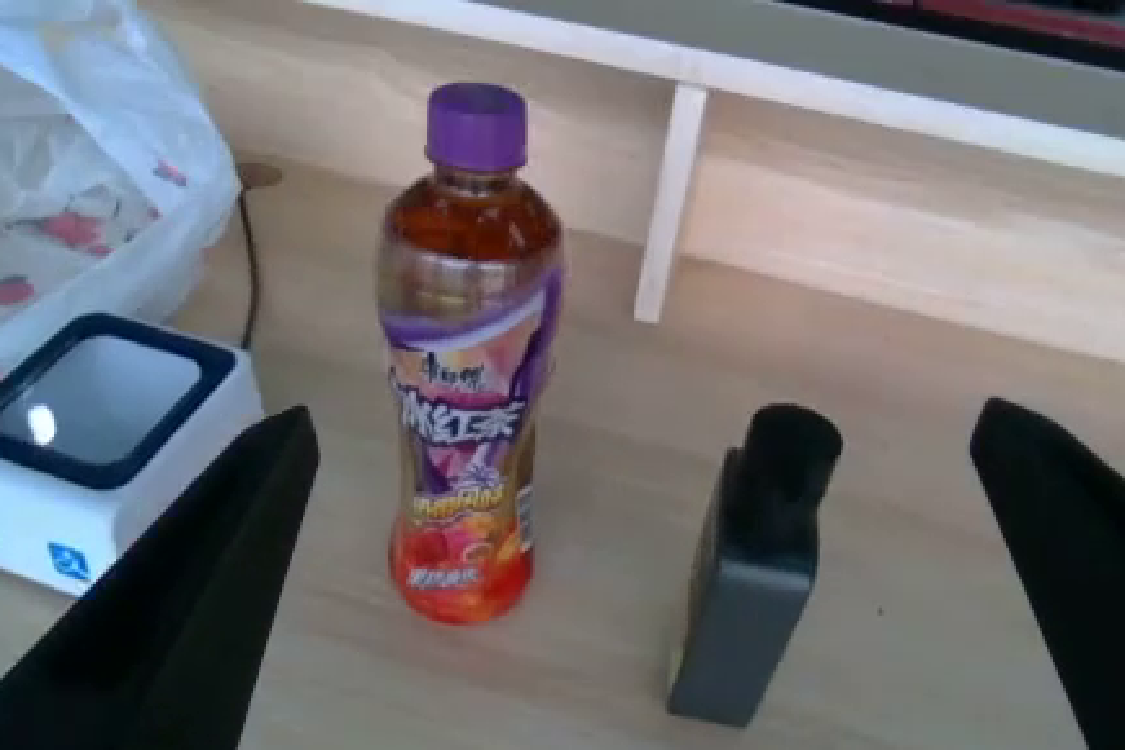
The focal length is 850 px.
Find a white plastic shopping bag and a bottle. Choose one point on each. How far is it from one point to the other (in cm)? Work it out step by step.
White plastic shopping bag: at (3, 177), depth ≈ 59.2 cm
Bottle: at (474, 234), depth ≈ 24.5 cm
Difference across the image ≈ 40.0 cm
Depth difference = 59.2 - 24.5 = 34.7 cm
Total distance = √(difference across the image² + depth difference²) = √(40.0² + 34.7²) = 53.0 cm
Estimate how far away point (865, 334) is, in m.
0.58
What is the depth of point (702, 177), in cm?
60.8
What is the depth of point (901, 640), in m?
0.39
